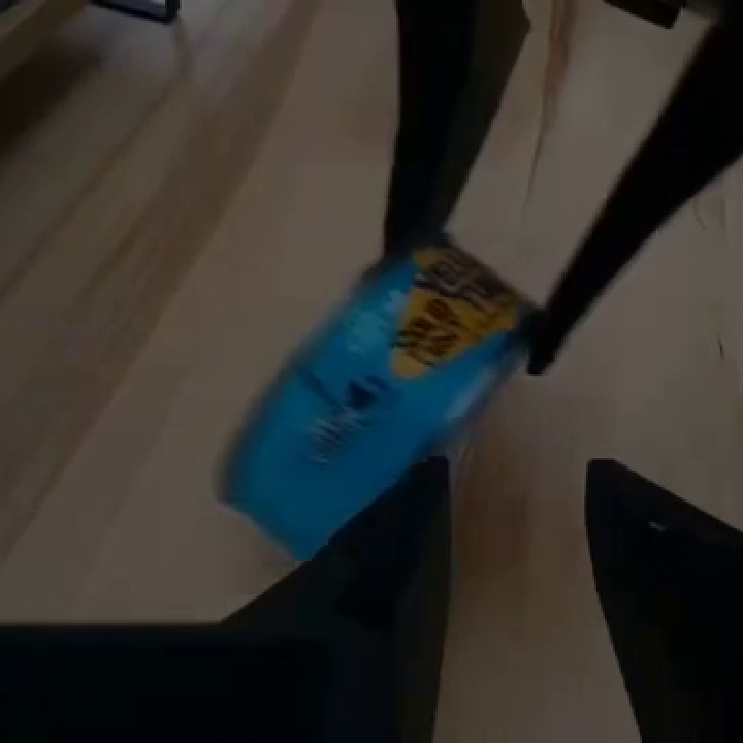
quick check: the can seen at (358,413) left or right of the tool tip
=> Left
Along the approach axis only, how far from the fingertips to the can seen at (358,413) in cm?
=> 1.5 cm
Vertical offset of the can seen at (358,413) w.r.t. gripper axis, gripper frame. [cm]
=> Up by 0.8 cm
